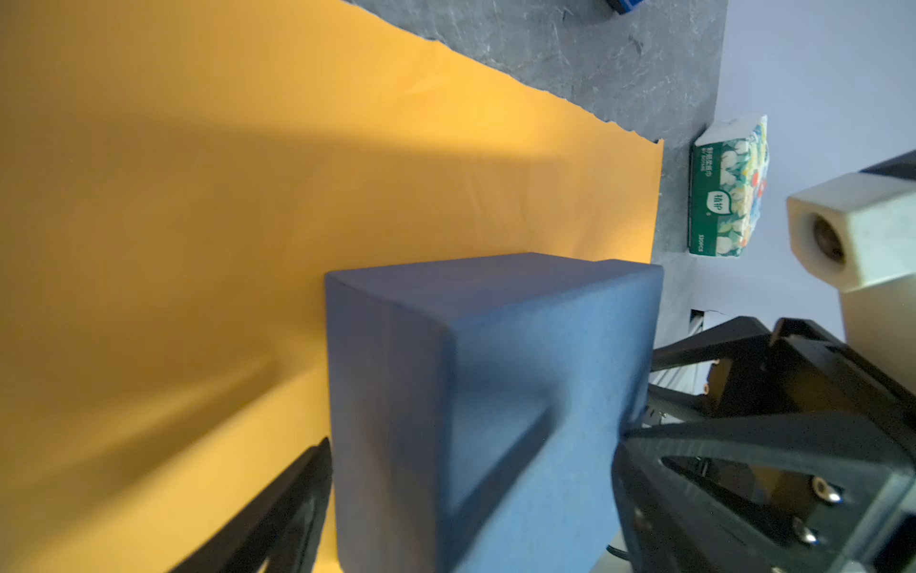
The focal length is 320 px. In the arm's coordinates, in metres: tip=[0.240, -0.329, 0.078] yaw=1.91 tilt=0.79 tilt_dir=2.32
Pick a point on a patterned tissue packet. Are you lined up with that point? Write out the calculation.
Patterned tissue packet: at (729, 189)
Going straight down, the gripper lands at: (461, 469)
Offset right in the image: about 0.434 m
Offset up in the image: about 0.098 m
Image right, in the arm's axes = (cos(yaw), sin(yaw)) = (cos(1.91), sin(1.91)) = (-0.333, 0.943)
Image up, in the arm's axes = (-sin(yaw), cos(yaw)) = (-0.943, -0.333)
Move = offset right * image right + offset up * image up = 0.434 * (-0.333, 0.943) + 0.098 * (-0.943, -0.333) = (-0.237, 0.377) m
Goal = tip + move = (0.240, -0.329) + (-0.237, 0.377) = (0.003, 0.048) m
Length of the move = sqrt((-0.237)^2 + 0.377^2) = 0.445 m
Lined up (within 0.02 m)? 0.445 >= 0.02, so no
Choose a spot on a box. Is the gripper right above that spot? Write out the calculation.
Box: at (495, 371)
Going straight down, the gripper lands at: (461, 469)
Offset right in the image: about 0.000 m
Offset up in the image: about 0.033 m
Image right, in the arm's axes = (cos(yaw), sin(yaw)) = (cos(1.91), sin(1.91)) = (-0.333, 0.943)
Image up, in the arm's axes = (-sin(yaw), cos(yaw)) = (-0.943, -0.333)
Move = offset right * image right + offset up * image up = 0.000 * (-0.333, 0.943) + 0.033 * (-0.943, -0.333) = (-0.031, -0.011) m
Goal = tip + move = (0.240, -0.329) + (-0.031, -0.011) = (0.209, -0.340) m
Length of the move = sqrt((-0.031)^2 + (-0.011)^2) = 0.033 m
Lined up (within 0.02 m)? 0.033 >= 0.02, so no
